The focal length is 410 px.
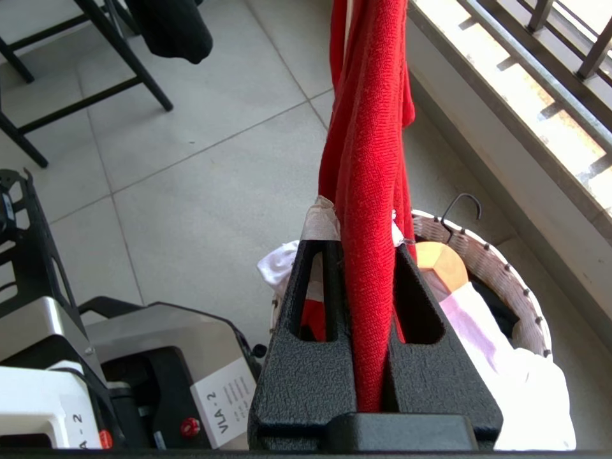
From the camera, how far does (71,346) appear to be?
1.588 ft

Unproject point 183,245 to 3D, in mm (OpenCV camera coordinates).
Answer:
(-305, 40, 1039)

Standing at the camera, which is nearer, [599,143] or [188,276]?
[599,143]

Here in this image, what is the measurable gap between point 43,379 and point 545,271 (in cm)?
88.4

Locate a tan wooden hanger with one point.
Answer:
(443, 261)

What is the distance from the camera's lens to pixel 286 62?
124.2 cm

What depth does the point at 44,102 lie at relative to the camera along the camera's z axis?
4.375ft

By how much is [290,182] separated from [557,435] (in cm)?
78.5

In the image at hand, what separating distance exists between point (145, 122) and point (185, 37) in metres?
0.757

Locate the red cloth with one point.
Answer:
(365, 146)

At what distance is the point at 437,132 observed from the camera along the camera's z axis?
3.419ft

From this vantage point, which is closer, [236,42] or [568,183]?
[568,183]

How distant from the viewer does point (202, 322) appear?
0.687 metres

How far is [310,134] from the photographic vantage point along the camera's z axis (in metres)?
1.119

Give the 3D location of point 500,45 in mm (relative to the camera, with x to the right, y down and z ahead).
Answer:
(375, -356, 789)

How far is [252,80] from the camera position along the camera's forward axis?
123.5 centimetres

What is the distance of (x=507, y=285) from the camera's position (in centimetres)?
55.0

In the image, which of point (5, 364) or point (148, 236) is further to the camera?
point (148, 236)

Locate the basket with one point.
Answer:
[516,280]

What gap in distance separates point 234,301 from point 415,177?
52.2cm
